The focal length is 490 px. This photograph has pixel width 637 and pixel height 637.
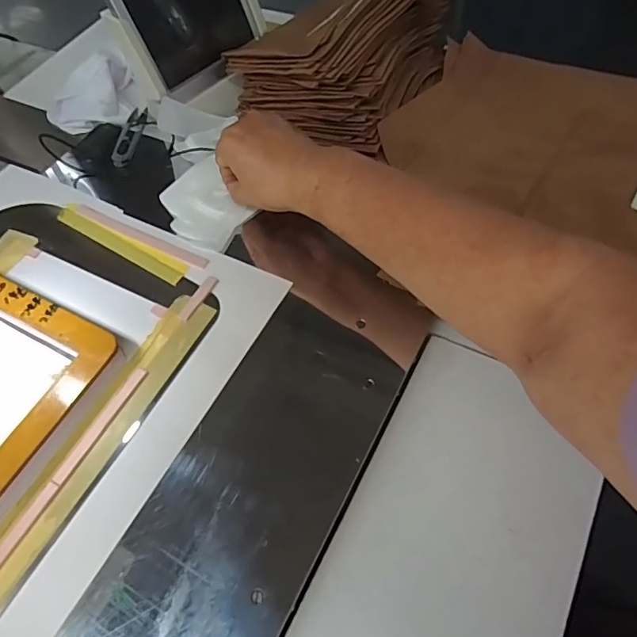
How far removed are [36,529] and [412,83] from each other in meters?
0.51

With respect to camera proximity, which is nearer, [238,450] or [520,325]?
[520,325]

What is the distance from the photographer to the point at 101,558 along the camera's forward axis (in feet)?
1.07

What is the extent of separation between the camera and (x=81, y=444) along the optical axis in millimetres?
367

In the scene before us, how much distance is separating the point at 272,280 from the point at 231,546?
215mm

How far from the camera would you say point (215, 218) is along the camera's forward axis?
47.0cm

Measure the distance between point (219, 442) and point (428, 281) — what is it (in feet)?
0.63

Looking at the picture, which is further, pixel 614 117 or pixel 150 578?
pixel 614 117

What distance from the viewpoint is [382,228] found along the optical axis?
34.3cm

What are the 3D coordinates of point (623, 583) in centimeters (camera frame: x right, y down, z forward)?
(22.8, 19.9, 36.6)

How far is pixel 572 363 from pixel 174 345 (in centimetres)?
29.3

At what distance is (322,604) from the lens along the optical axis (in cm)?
31.9

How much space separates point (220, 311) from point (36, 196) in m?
0.26

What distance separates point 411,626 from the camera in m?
0.31

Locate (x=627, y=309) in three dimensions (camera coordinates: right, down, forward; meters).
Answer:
(0.151, -0.004, 0.239)

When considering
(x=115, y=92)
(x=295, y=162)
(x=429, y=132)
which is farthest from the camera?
(x=115, y=92)

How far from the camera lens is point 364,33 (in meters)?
0.44

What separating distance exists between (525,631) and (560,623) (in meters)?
0.02

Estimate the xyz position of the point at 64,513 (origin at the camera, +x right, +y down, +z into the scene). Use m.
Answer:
(-0.179, 0.137, 0.345)

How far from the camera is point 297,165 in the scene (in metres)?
0.38

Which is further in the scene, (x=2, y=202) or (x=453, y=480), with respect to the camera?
(x=2, y=202)

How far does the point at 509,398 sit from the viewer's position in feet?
1.21

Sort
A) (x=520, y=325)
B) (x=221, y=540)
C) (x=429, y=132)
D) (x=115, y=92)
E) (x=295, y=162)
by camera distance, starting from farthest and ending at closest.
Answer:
(x=115, y=92), (x=429, y=132), (x=295, y=162), (x=221, y=540), (x=520, y=325)
